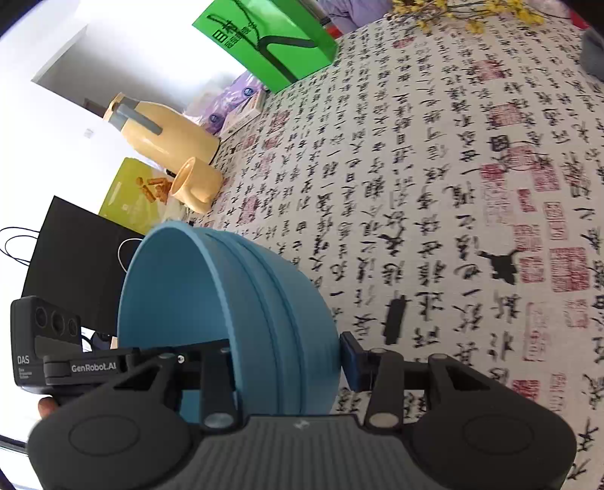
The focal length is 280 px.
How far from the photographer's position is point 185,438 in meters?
0.05

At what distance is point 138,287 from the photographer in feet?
0.52

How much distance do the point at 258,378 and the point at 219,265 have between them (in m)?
0.04

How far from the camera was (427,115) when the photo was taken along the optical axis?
27.0 centimetres

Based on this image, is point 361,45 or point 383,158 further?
point 361,45

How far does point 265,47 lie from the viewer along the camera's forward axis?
1.449 ft

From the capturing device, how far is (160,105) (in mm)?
535

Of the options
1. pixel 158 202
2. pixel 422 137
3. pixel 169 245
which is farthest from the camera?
pixel 158 202

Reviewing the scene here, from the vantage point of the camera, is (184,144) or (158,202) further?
(158,202)

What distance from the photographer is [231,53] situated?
1.522 ft

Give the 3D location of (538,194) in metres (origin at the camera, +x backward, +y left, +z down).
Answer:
(-0.168, -0.200, -0.066)

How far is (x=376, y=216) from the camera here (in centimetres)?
27.6

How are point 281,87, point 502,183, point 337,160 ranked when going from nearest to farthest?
point 502,183 < point 337,160 < point 281,87

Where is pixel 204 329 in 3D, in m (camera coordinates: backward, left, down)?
(-0.180, 0.067, 0.039)

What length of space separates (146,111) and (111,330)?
0.52 metres

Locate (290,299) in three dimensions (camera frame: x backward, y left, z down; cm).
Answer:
(-10.1, 0.5, 1.0)

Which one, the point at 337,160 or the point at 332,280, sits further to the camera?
the point at 337,160

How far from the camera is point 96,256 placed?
19.96 inches

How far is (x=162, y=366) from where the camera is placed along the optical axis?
81 mm

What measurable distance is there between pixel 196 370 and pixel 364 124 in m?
0.36

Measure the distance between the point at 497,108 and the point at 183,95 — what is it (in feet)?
12.62

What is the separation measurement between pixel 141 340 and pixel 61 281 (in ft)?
1.65

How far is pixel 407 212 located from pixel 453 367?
0.20m
